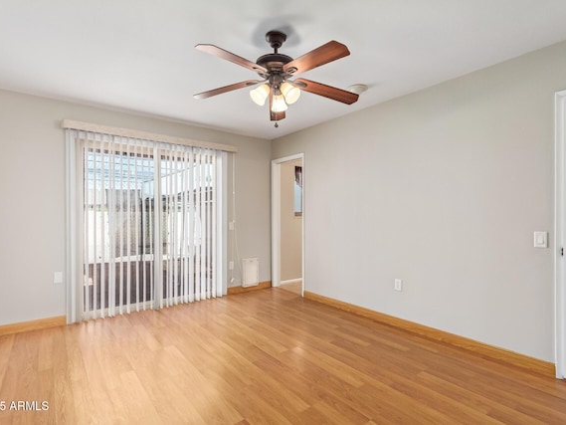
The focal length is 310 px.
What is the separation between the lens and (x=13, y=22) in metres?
2.16

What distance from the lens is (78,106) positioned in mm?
3728

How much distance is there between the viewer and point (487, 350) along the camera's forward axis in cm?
264

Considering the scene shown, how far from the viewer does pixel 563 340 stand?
2.23 metres

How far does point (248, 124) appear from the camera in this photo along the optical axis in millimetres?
4507

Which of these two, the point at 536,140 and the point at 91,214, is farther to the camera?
the point at 91,214

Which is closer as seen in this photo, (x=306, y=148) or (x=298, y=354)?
(x=298, y=354)

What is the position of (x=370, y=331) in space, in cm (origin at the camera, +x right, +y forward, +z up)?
(93, 327, -127)

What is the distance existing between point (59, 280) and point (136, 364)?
5.63 ft

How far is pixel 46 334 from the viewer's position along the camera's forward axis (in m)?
3.30

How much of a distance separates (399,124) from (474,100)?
0.79 metres

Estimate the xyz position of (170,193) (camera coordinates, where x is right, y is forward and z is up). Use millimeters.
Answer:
(-1518, 4298, 257)

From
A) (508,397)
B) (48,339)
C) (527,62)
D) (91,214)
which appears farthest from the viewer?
(91,214)

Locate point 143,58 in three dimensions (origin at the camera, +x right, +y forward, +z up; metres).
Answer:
(-1.14, 2.62, 1.27)

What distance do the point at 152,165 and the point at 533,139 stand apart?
4.12 metres

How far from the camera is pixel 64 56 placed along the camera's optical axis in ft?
8.57

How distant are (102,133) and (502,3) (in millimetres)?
4026

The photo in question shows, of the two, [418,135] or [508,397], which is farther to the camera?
[418,135]

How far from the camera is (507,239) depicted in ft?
8.36

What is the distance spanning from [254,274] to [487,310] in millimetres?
3353

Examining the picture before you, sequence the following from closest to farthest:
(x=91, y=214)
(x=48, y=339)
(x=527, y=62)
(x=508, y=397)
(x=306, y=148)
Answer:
(x=508, y=397) < (x=527, y=62) < (x=48, y=339) < (x=91, y=214) < (x=306, y=148)

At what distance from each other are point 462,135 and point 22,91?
176 inches

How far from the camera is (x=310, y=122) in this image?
440 centimetres
